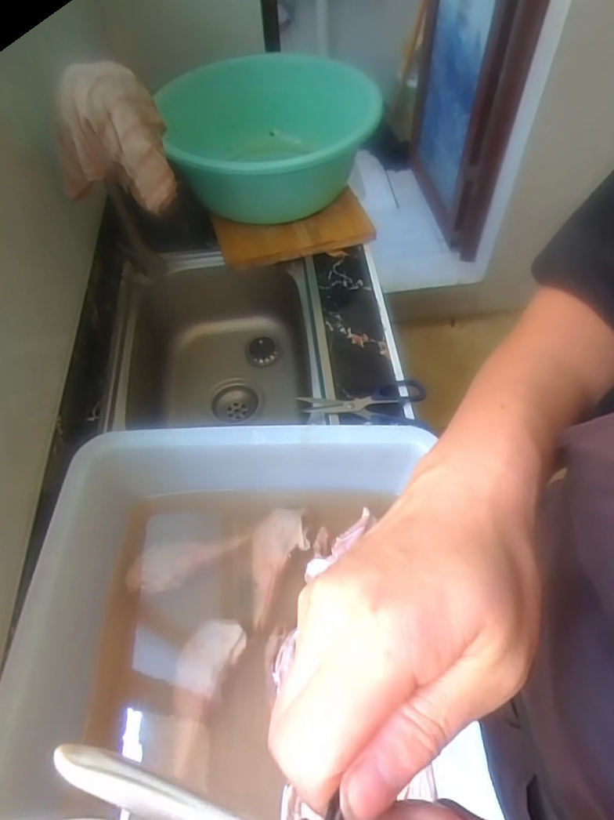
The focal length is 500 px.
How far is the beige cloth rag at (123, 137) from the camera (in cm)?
63.1
